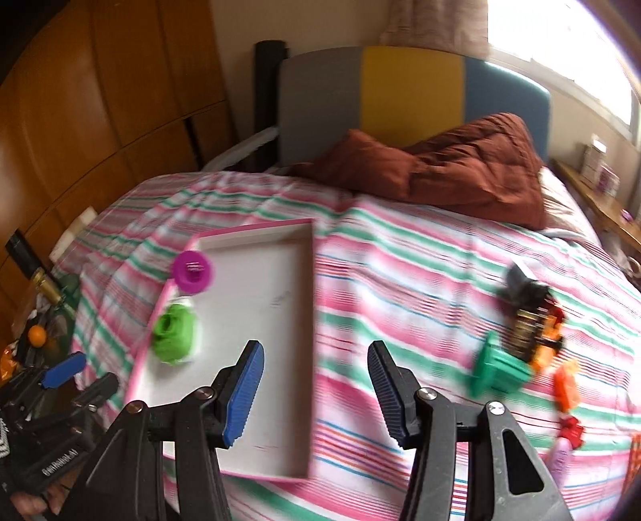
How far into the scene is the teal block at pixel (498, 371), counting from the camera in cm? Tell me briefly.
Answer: I'd say 16.5 centimetres.
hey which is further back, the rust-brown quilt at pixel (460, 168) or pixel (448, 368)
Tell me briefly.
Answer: I think the rust-brown quilt at pixel (460, 168).
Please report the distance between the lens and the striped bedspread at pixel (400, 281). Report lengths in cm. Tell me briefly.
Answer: Approximately 28.1 centimetres.
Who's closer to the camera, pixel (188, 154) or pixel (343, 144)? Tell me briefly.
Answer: That's pixel (343, 144).
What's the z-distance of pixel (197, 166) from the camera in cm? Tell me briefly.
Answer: Maybe 112.0 centimetres.
